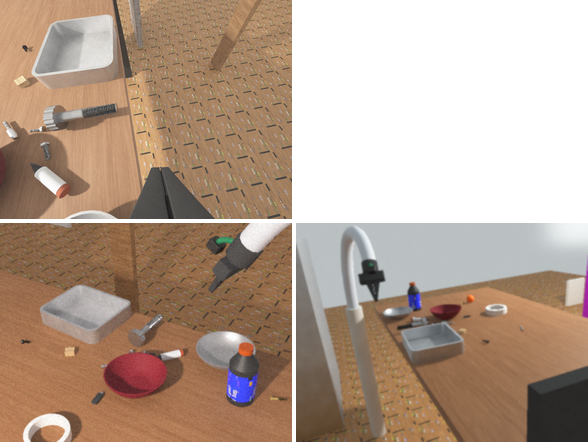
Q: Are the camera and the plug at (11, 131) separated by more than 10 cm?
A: Yes
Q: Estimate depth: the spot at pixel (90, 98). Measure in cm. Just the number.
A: 29.3
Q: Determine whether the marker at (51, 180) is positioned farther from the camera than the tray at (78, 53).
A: No
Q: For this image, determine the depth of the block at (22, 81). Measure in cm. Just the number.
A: 31.4
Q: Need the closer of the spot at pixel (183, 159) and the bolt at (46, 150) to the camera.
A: bolt at (46, 150)
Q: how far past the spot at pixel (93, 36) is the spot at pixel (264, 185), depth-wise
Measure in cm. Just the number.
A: 49.3
